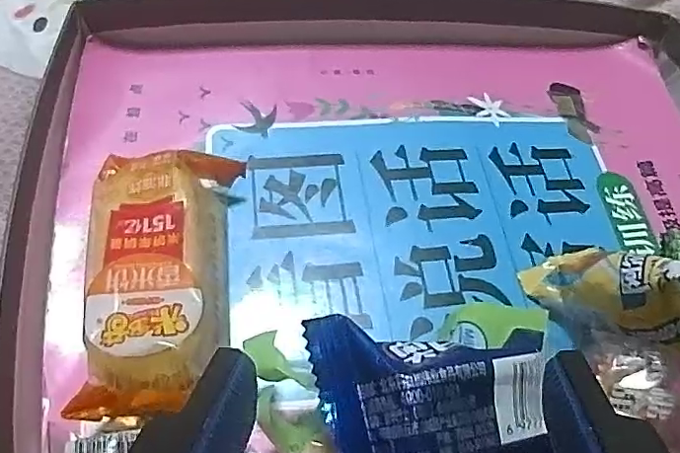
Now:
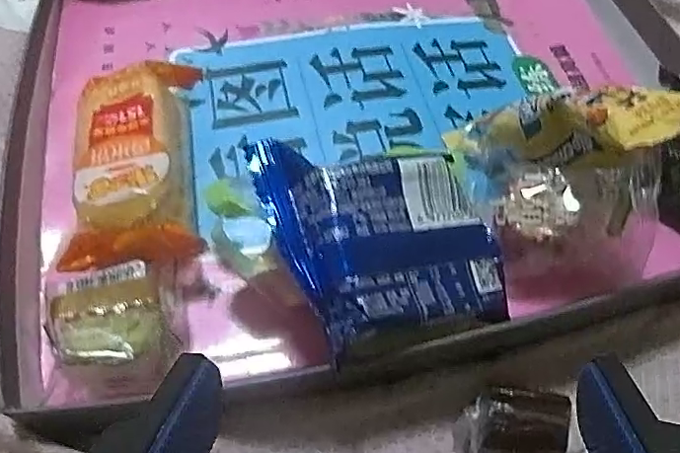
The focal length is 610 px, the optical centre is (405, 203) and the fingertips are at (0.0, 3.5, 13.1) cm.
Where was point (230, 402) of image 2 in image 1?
out of view
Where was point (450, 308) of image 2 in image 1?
out of view
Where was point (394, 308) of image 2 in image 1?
out of view
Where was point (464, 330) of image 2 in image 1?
out of view
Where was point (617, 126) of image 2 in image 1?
out of view
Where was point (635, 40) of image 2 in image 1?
out of view
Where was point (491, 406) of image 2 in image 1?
out of view
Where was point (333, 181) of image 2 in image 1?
[415, 389]
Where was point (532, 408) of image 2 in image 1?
out of view
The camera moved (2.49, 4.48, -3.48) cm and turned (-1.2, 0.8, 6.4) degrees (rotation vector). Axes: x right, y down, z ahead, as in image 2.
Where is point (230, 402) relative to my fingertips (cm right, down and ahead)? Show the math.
In image 1: out of view, so can't triangulate
Depth by eye ≈ 16.6 cm
Right of the camera ≈ -5.1 cm
Down from the camera ≈ 5.8 cm
Offset = (right, down, depth) - fingertips = (-5.1, 5.8, 16.6) - (0.0, 3.5, 13.1) = (-5.1, 2.3, 3.5) cm
Between the fingers? no
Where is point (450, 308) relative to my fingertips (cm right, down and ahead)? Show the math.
In image 1: out of view, so can't triangulate
Depth by eye ≈ 17.1 cm
Right of the camera = (x - centre x) × depth / focal length = (450 - 405) × 17.1 / 610 = 1.3 cm
Down from the camera = (y - centre y) × depth / focal length = (308 - 203) × 17.1 / 610 = 2.9 cm
Offset = (right, down, depth) - fingertips = (1.3, 2.9, 17.1) - (0.0, 3.5, 13.1) = (1.3, -0.6, 4.0) cm
Between the fingers? no
